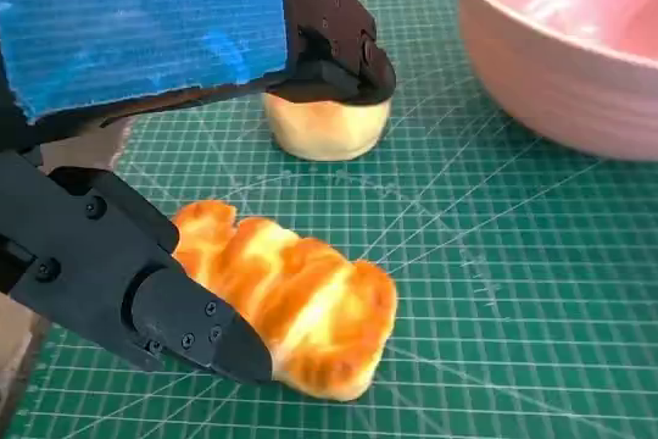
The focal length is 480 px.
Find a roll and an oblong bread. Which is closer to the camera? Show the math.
Roll: pixel (325, 122), depth ~ 26.7 cm
Oblong bread: pixel (289, 295), depth ~ 18.2 cm
Compare the depths: 18.2 < 26.7
Closer: oblong bread
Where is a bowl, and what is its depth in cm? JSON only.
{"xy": [581, 22], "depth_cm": 33.4}
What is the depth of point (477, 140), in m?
0.292
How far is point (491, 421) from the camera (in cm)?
18.8
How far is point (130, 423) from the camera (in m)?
0.199
